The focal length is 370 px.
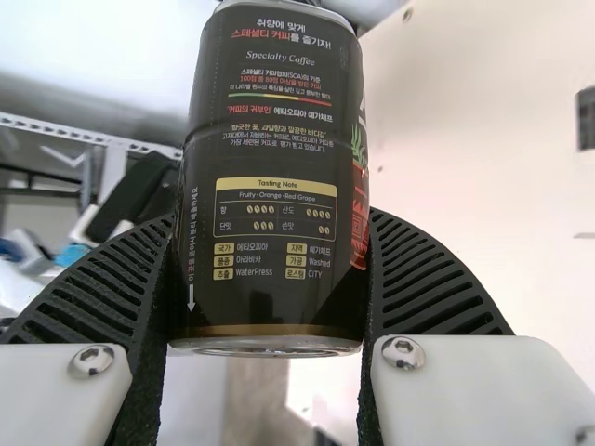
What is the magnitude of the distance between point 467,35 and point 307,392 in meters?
0.544

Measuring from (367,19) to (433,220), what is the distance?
37.7 cm

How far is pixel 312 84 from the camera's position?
0.328ft

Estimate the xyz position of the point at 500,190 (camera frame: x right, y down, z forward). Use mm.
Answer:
(195, -30, 349)

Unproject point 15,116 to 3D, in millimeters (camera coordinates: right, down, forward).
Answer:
(-704, -264, 898)

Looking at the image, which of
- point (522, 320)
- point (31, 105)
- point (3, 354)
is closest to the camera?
point (3, 354)

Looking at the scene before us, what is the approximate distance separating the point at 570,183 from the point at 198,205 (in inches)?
12.79

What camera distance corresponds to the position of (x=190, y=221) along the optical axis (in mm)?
94

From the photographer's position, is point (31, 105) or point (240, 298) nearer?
point (240, 298)

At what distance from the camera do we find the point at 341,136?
101mm

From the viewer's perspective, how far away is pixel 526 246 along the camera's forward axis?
323 mm

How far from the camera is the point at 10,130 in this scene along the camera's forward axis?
0.927m

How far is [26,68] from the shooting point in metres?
0.861

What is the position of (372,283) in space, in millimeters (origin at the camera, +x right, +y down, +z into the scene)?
(18, 15, 89)

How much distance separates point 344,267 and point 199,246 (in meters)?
0.037

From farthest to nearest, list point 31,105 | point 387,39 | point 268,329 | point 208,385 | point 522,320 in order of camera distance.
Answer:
point 208,385 → point 31,105 → point 387,39 → point 522,320 → point 268,329

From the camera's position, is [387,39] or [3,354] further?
[387,39]

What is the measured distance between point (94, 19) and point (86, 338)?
0.787 m

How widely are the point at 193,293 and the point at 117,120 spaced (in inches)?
49.55

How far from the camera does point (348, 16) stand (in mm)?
588

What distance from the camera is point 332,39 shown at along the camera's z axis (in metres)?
0.105

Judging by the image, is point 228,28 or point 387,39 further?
point 387,39

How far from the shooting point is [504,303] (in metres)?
0.334
